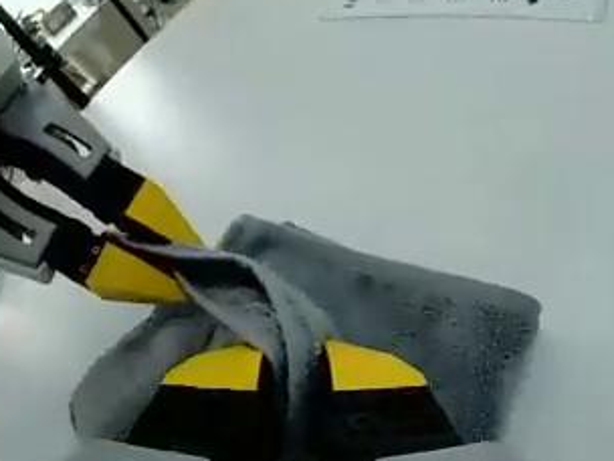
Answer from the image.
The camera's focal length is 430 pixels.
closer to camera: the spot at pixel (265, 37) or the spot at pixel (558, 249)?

the spot at pixel (558, 249)

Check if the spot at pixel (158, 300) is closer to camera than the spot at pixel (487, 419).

no

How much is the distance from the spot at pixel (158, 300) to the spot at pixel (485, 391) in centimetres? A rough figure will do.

14 cm

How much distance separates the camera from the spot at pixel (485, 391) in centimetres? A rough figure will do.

14 cm

